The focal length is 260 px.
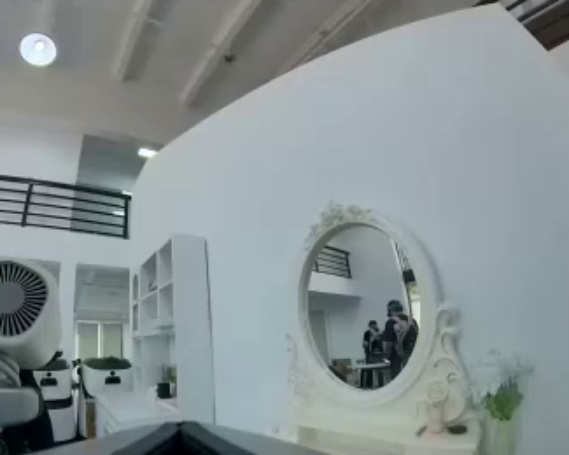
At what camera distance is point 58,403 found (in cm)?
174.2

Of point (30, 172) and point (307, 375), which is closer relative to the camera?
point (307, 375)

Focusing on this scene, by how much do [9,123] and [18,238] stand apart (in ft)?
8.484

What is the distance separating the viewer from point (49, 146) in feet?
11.760

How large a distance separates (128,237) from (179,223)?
2.135m

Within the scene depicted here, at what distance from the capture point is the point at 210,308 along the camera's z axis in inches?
65.18

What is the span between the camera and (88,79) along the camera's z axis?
14.927 feet

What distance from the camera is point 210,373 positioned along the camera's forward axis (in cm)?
147.8

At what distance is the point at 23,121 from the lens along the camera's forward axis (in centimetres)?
334.7

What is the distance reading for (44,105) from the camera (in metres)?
3.679

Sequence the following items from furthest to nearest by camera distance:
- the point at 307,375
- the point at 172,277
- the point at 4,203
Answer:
the point at 4,203, the point at 172,277, the point at 307,375

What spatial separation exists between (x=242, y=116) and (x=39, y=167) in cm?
408.4

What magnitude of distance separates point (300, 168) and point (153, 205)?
7.413 ft

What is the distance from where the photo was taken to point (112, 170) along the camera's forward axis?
439.7 cm

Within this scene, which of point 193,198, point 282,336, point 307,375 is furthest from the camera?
point 193,198

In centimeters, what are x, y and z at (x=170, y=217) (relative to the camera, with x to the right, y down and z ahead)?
(-107.3, -12.4, 242.6)

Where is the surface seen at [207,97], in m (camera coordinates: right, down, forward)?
(-1.520, -2.986, 5.738)

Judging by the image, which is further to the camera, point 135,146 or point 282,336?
point 135,146

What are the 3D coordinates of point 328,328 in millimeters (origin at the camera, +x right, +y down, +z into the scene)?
(188, 385, 1043)

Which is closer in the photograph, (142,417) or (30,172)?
(142,417)

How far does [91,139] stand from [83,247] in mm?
2556

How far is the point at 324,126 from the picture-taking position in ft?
4.107

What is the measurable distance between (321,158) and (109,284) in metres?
3.779
